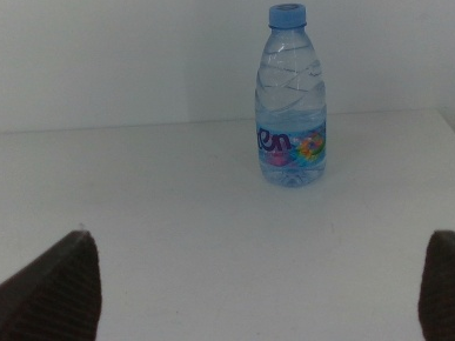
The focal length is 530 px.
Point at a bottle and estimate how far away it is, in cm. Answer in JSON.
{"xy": [292, 105], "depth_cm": 46.7}
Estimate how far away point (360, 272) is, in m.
0.401
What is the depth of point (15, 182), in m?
0.556
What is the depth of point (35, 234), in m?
0.469
